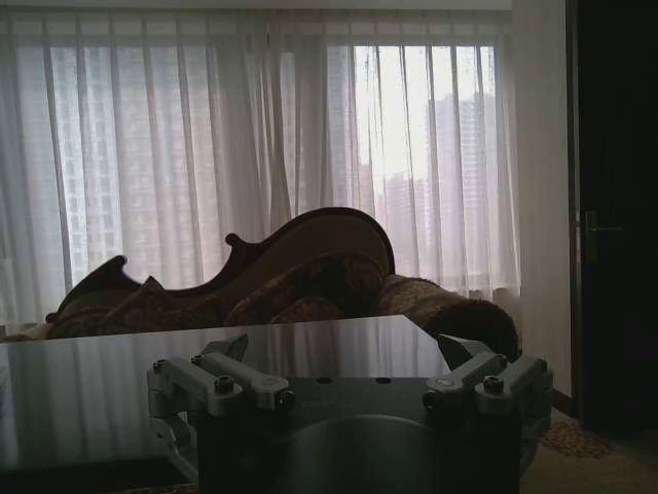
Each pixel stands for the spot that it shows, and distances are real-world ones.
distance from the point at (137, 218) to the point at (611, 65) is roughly 8.5 feet
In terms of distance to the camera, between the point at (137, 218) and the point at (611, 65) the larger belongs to the point at (137, 218).
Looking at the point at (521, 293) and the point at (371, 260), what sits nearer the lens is the point at (371, 260).
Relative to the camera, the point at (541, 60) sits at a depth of 6.5 feet.
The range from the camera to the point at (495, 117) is 9.0 feet.
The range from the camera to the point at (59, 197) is 8.0 feet.
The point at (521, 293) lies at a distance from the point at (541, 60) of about 4.1 feet.
